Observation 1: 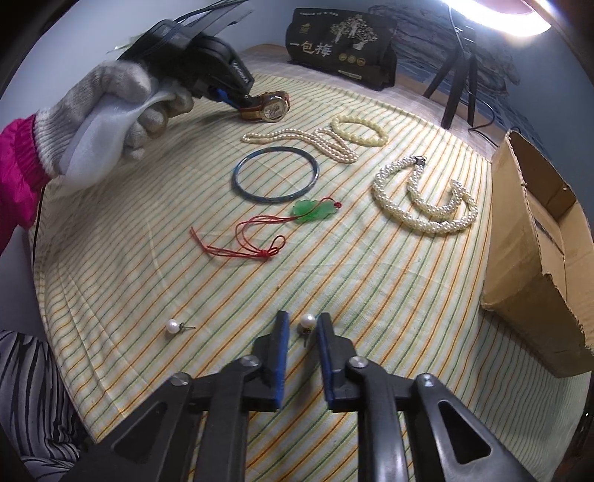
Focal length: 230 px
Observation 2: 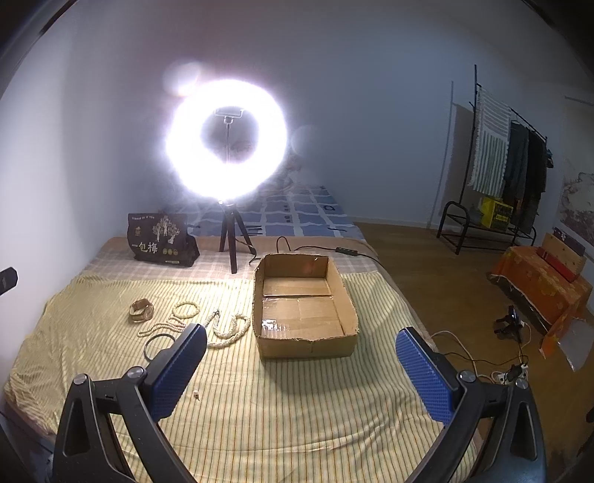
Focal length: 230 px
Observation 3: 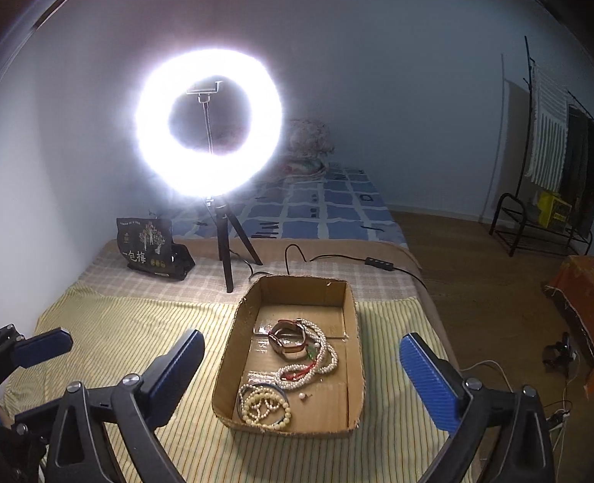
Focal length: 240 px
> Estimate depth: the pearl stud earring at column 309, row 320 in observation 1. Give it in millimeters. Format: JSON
{"result_mm": 123}
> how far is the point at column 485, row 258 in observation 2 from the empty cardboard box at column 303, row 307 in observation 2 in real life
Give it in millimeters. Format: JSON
{"result_mm": 1995}
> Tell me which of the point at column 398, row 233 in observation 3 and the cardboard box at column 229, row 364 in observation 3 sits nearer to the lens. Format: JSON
{"result": "cardboard box at column 229, row 364 in observation 3"}
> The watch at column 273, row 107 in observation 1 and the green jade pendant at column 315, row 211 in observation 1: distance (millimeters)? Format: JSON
{"result_mm": 151}
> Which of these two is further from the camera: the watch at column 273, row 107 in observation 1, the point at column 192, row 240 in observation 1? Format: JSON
{"result": "watch at column 273, row 107 in observation 1"}
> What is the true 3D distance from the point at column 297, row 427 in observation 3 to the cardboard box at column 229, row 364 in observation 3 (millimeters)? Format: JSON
{"result_mm": 126}
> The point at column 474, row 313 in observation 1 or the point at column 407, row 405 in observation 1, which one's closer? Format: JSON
{"result": "point at column 407, row 405 in observation 1"}
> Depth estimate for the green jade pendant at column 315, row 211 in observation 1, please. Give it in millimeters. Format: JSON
{"result_mm": 160}
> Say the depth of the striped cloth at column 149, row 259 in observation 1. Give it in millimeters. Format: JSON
{"result_mm": 144}
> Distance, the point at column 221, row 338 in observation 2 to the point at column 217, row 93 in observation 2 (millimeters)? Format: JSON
{"result_mm": 528}
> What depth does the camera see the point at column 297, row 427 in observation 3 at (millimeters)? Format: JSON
{"result_mm": 231}
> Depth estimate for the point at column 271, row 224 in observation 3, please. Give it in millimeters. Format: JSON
{"result_mm": 785}
